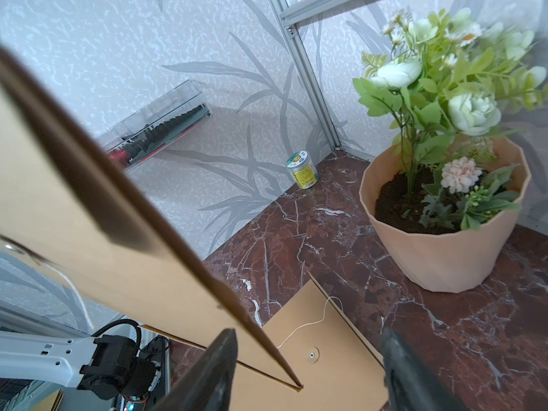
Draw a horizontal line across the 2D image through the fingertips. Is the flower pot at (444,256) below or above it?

Above.

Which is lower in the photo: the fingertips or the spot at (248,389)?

The spot at (248,389).

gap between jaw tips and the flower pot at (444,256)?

254 mm.

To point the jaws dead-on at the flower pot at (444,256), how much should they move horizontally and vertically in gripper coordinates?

Right: 168 mm; down: 91 mm.

